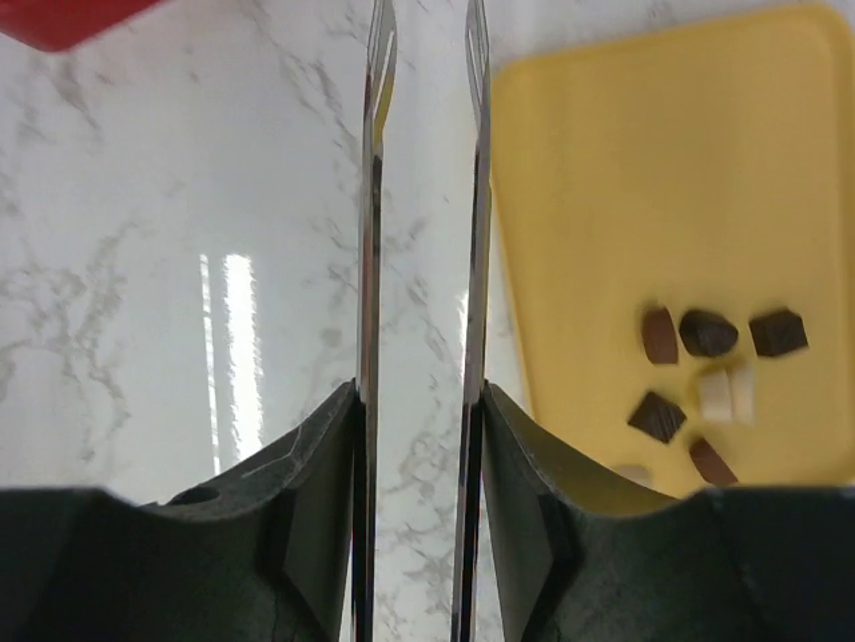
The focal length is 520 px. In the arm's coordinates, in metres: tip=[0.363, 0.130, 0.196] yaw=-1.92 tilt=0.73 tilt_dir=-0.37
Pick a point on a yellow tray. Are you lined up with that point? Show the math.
Yellow tray: pixel (675, 170)
Going straight down, the gripper lands at: (415, 314)
Gap right in the picture ≈ 0.160 m
Gap up in the picture ≈ 0.088 m
Picture right, in the arm's axes = (cos(yaw), sin(yaw)) = (cos(-1.92), sin(-1.92)) = (-0.342, -0.940)
Picture up, in the arm's axes = (-sin(yaw), cos(yaw)) = (0.940, -0.342)
Move = gap right · picture right + gap up · picture up = 0.160 · (-0.342, -0.940) + 0.088 · (0.940, -0.342) = (0.028, -0.180) m
Goal = tip + move = (0.363, 0.130) + (0.028, -0.180) = (0.391, -0.050) m
Length of the move = √(0.028² + (-0.180)²) = 0.182 m
Lined up (within 0.02 m)? 0.182 ≥ 0.02, so no
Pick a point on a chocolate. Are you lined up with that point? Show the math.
Chocolate: pixel (708, 335)
Going straight down, the gripper lands at: (415, 314)
Gap right in the picture ≈ 0.180 m
Gap up in the picture ≈ -0.012 m
Picture right, in the arm's axes = (cos(yaw), sin(yaw)) = (cos(-1.92), sin(-1.92)) = (-0.342, -0.940)
Picture up, in the arm's axes = (-sin(yaw), cos(yaw)) = (0.940, -0.342)
Move = gap right · picture right + gap up · picture up = 0.180 · (-0.342, -0.940) + (-0.012) · (0.940, -0.342) = (-0.073, -0.165) m
Goal = tip + move = (0.363, 0.130) + (-0.073, -0.165) = (0.290, -0.035) m
Length of the move = √((-0.073)² + (-0.165)²) = 0.180 m
Lined up (within 0.02 m)? 0.180 ≥ 0.02, so no
